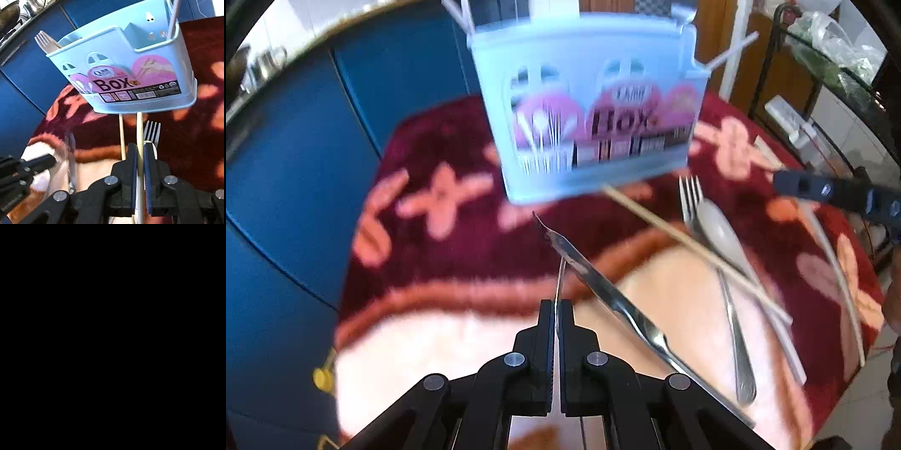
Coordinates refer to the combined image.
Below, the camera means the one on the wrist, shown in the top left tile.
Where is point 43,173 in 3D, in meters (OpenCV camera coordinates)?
(-0.130, 0.113, 0.274)

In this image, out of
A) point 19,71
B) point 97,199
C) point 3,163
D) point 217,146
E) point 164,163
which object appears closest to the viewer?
point 97,199

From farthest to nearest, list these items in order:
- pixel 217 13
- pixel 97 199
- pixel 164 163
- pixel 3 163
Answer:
pixel 217 13, pixel 3 163, pixel 164 163, pixel 97 199

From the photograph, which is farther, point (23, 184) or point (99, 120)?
point (99, 120)

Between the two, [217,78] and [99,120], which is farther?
[99,120]

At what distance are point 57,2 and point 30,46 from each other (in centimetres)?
22.1

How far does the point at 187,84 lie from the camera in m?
0.19

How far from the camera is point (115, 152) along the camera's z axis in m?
0.22

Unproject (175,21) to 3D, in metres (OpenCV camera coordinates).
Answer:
(0.054, -0.081, 0.124)

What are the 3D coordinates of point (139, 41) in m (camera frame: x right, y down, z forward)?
(0.036, -0.099, 0.217)

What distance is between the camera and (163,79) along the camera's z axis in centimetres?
19.0

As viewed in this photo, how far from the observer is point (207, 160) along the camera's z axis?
0.487ft

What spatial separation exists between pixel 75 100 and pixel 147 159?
311 mm

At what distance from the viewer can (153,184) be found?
0.252ft

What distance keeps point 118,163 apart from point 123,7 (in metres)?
0.88

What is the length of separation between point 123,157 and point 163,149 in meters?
0.05

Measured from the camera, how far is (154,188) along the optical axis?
7.4 centimetres

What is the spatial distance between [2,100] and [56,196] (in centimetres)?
74.7

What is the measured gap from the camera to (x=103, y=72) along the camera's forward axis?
0.659ft

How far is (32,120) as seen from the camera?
759 millimetres

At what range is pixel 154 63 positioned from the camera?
174mm

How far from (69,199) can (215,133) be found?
6.63 inches

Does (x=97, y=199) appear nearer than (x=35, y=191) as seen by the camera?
Yes
